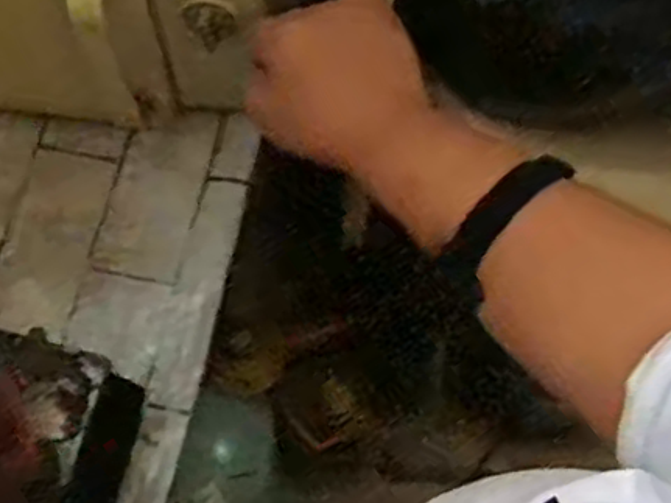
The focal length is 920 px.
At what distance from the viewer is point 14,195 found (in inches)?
30.87

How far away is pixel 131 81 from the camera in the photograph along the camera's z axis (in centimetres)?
71.4

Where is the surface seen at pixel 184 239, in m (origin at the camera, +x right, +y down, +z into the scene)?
(-0.123, -0.008, 0.746)

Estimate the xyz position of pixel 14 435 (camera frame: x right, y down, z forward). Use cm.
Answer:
(-22.1, 12.8, 62.7)

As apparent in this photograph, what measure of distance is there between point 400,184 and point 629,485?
0.224 metres

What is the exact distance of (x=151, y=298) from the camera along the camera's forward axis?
0.736 m

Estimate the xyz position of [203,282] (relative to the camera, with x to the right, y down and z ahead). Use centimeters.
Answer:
(-10.7, 2.7, 74.2)

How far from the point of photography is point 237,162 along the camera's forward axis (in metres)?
0.764

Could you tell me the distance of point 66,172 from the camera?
0.784m

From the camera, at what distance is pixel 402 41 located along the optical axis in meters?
0.538

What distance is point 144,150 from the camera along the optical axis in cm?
78.3

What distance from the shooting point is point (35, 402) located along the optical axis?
63.7 cm

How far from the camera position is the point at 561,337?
0.454 m
